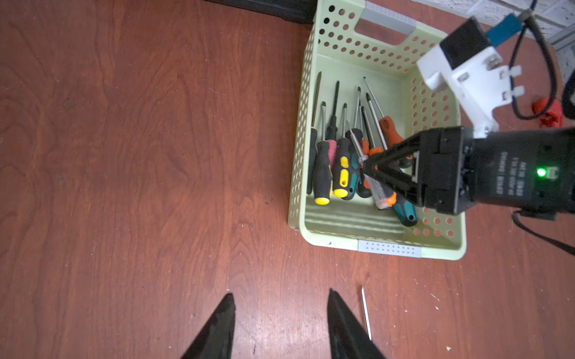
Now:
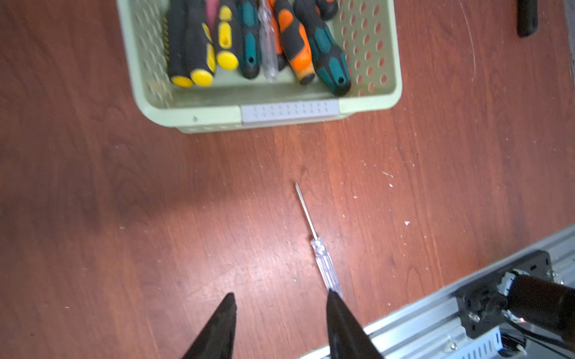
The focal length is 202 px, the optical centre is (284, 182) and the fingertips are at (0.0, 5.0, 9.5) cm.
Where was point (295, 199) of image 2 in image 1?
[357, 300]
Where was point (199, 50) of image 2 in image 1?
[325, 184]
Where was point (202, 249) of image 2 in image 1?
[278, 324]
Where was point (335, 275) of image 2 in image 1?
out of view
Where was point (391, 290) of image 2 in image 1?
out of view
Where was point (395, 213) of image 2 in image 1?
[438, 335]
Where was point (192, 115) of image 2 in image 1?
[329, 241]
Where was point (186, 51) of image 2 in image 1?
[317, 183]
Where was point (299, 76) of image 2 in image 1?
[380, 206]
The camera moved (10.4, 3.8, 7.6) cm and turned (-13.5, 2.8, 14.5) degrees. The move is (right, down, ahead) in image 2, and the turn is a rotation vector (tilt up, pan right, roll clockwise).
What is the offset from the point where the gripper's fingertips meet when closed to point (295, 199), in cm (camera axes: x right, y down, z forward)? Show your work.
Same point in image 1: (357, 300)
Lens distortion: small
Without the rotation = (357, 300) rotated by (13.5, -2.8, -14.5) degrees = (359, 224)
Parallax in x = 359 - 295 = 64 px
Pixels from centre = 359 - 284 = 75 px
Depth = (focal length × move right - pixels from centre × move ahead) / parallax = (202 × 10.4 - 75 × 7.6) / 64 = (2100.8 - 570) / 64 = 1530.8 / 64 = 23.9 cm
Right of the camera = (x - centre x) × depth / focal length = (295 - 284) × 23.9 / 202 = 1.3 cm
Down from the camera = (y - centre y) × depth / focal length = (199 - 182) × 23.9 / 202 = 2.0 cm
From the fingertips = (right, down, depth) - fingertips = (1.3, 2.0, 23.9) - (0.0, 5.0, 9.5) = (1.3, -3.0, 14.4) cm
Between the fingers? no
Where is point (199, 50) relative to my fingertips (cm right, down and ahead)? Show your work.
Same point in image 1: (325, 184)
Lens distortion: small
Without the rotation = (325, 184) rotated by (13.5, -2.8, -14.5) degrees = (309, 127)
Parallax in x = 309 - 199 = 110 px
Pixels from centre = 309 - 284 = 25 px
Depth = (focal length × move right - pixels from centre × move ahead) / parallax = (202 × 10.4 - 25 × 7.6) / 110 = (2100.8 - 190) / 110 = 1910.8 / 110 = 17.4 cm
Right of the camera ≈ -7.3 cm
Down from the camera ≈ -10.7 cm
From the fingertips = (right, down, depth) - fingertips = (-7.3, -10.7, 17.4) - (0.0, 5.0, 9.5) = (-7.3, -15.7, 7.9) cm
Between the fingers? no
